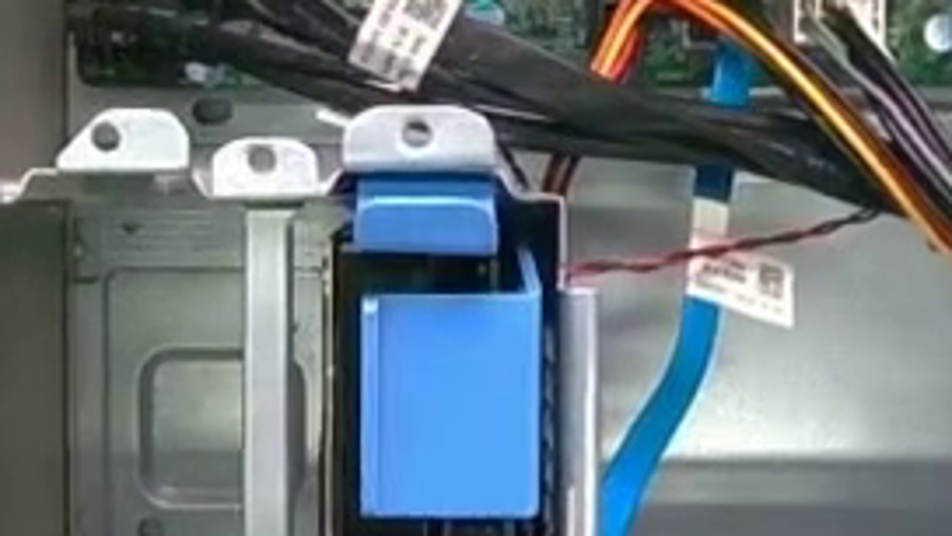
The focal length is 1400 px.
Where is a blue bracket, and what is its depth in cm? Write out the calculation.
Location: (449, 359)
Edges: (449, 175), (456, 521)
Apparent span = √((456 − 449)² + (521 − 175)²) = 346 px
Physical span ≈ 4.0 cm
Distance = focal length × physical span ÷ apparent span = 1400 × 4.0 ÷ 346 = 16.2 cm
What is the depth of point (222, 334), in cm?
31.5
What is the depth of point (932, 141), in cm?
24.9
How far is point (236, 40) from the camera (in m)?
0.247
